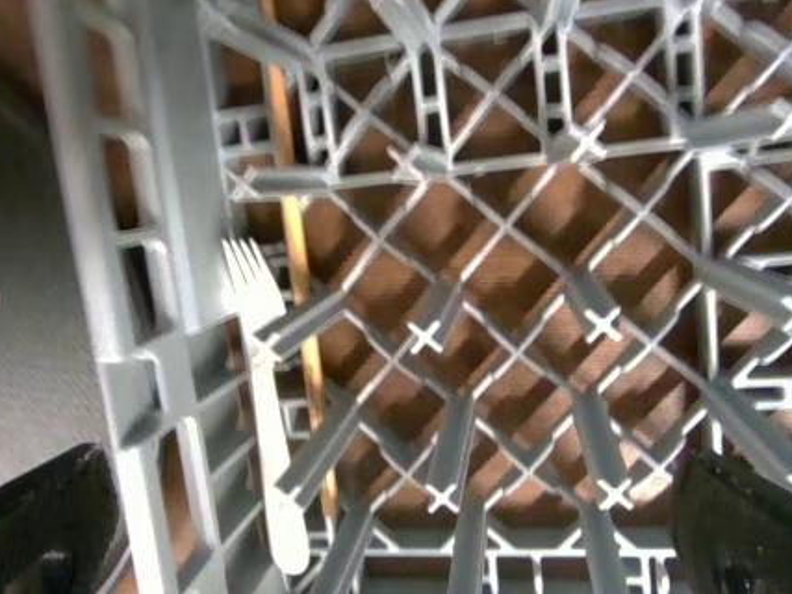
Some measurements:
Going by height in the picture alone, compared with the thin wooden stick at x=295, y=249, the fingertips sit lower.
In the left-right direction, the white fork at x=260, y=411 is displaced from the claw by 2.4 in to the left.
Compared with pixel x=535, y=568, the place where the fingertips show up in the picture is higher.
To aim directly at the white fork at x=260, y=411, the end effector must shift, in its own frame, down.
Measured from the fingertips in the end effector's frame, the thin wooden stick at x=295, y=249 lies 1.7 in to the left, 1.2 in down and 6.4 in forward.
